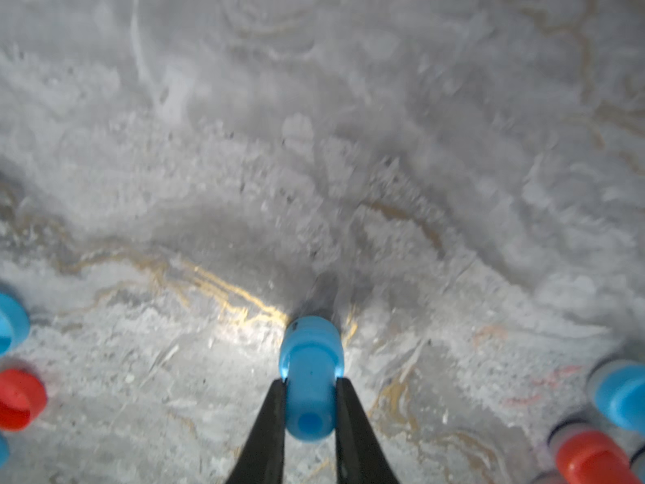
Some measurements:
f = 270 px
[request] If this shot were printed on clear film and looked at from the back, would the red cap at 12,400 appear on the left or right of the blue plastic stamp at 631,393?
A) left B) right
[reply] B
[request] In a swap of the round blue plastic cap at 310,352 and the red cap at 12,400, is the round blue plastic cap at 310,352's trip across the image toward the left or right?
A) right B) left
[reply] B
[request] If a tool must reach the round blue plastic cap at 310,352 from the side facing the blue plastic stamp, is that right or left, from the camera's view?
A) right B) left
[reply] A
